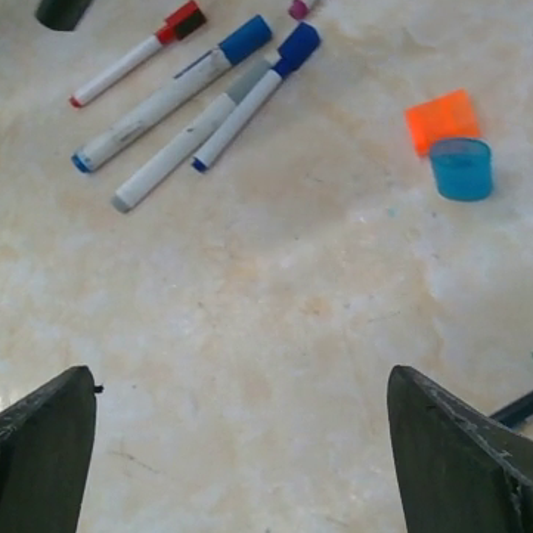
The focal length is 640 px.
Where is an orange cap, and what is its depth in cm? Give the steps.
Position in the image: (439, 120)
Opposite edges: (411, 133), (474, 112)
Size in pixels = sqrt((474 - 411)**2 + (133 - 112)**2) = 66 px
Actual size ~ 3.1 cm
Depth = focal length * actual size / size in pixels = 640 * 3.1 / 66 = 30.1 cm
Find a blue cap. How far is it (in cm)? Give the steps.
Position in the image: (242, 43)
Opposite edges: (226, 55), (266, 25)
Size in pixels = sqrt((266 - 226)**2 + (55 - 25)**2) = 50 px
Actual size ~ 2.9 cm
Depth = focal length * actual size / size in pixels = 640 * 2.9 / 50 = 37.1 cm
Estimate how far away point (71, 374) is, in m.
0.14
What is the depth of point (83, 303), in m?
0.36
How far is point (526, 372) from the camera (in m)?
0.27
